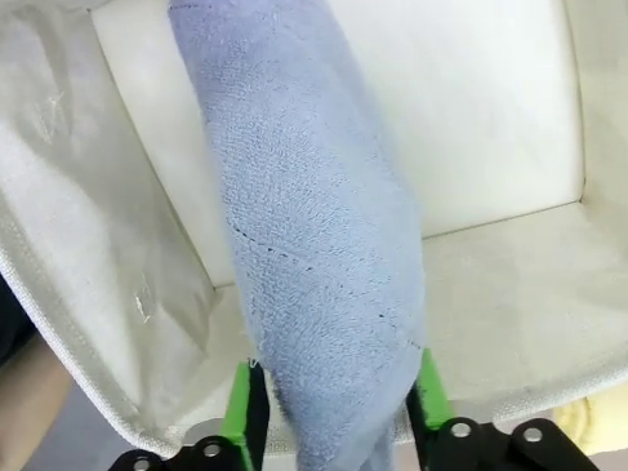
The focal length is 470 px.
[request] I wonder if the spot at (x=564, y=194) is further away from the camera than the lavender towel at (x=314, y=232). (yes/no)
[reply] Yes
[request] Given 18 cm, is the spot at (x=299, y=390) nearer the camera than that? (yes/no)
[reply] Yes
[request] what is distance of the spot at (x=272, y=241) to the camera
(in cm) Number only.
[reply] 12.3
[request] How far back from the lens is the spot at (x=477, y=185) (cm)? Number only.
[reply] 27.1
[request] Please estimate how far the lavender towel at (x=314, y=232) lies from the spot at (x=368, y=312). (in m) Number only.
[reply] 0.025
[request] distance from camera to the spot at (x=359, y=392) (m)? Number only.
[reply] 0.116
